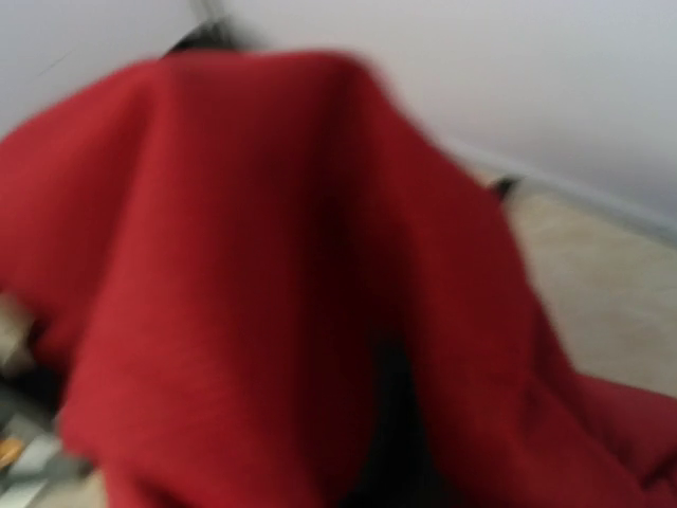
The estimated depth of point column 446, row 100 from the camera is 58 cm.
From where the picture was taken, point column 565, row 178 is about 53 cm away.
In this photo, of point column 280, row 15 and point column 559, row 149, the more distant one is point column 280, row 15.
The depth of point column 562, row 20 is 41 cm.
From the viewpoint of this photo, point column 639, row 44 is 38 cm away.
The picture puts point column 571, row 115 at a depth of 47 cm.
